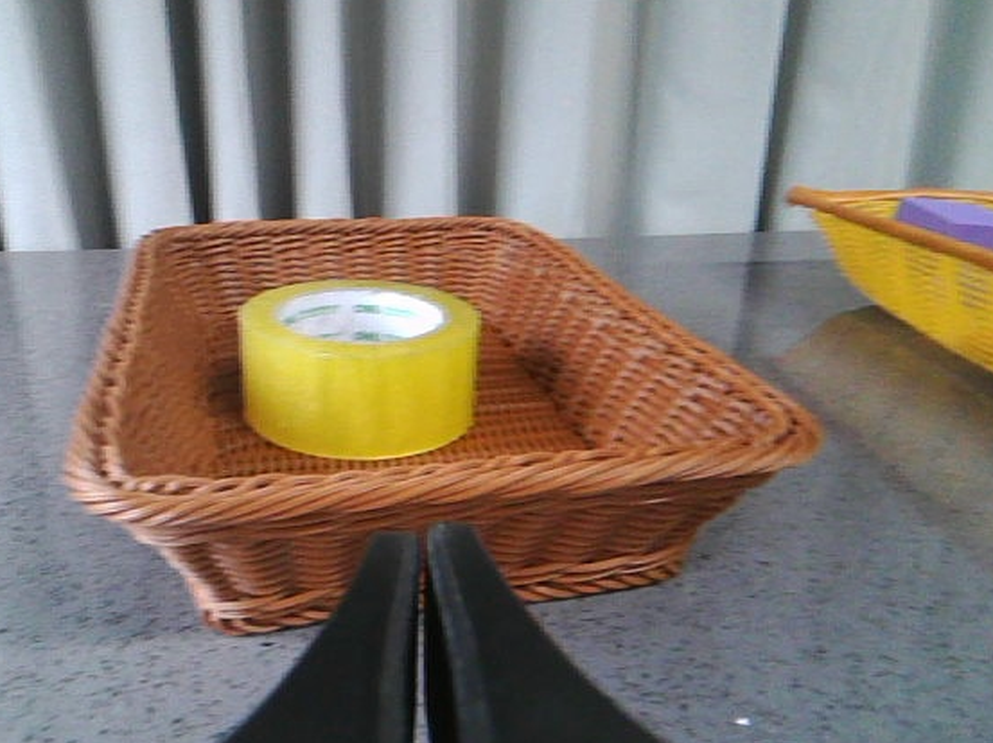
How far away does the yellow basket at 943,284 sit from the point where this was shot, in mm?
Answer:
518 millimetres
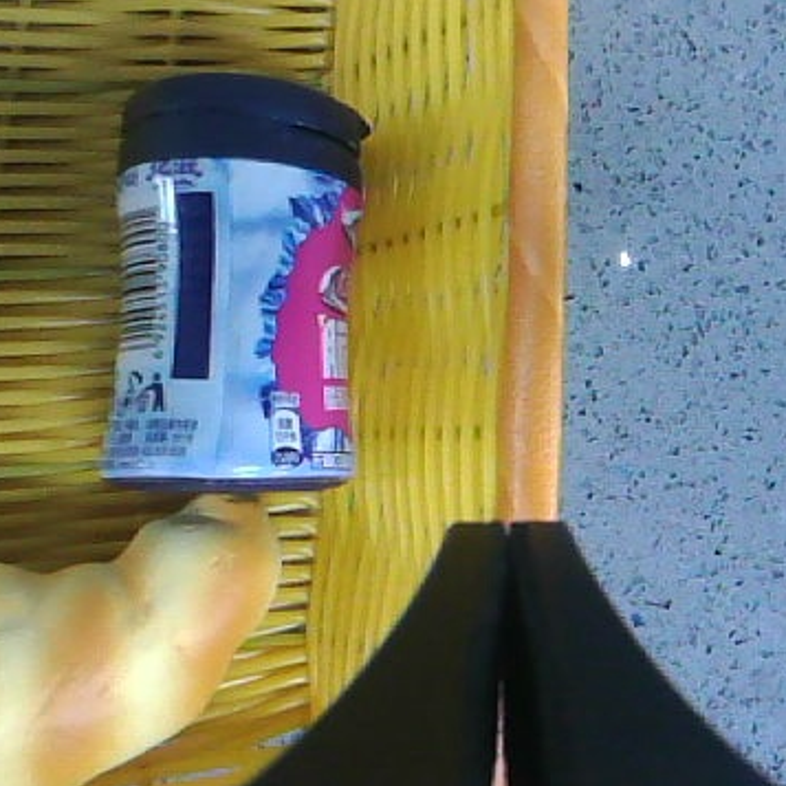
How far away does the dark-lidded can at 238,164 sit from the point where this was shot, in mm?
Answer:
206 millimetres
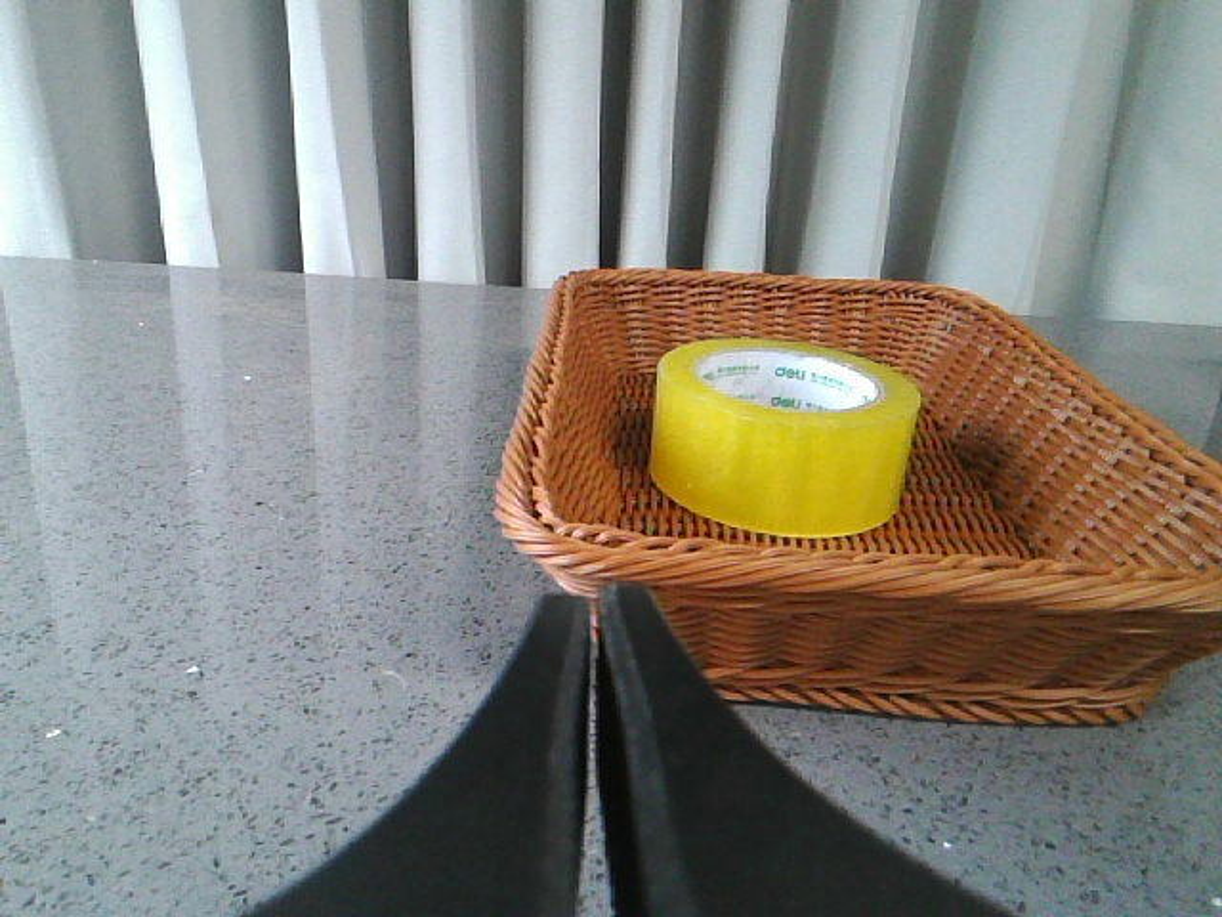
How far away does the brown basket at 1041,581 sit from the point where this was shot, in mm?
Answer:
247 millimetres
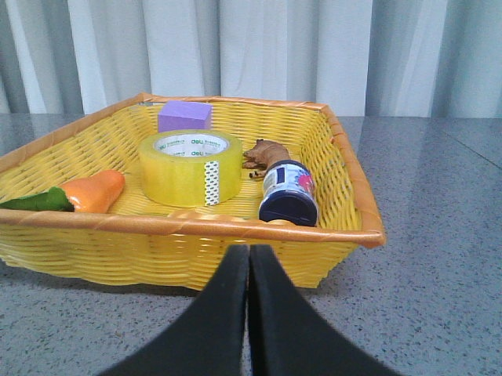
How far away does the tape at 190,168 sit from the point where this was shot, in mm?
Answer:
367 millimetres
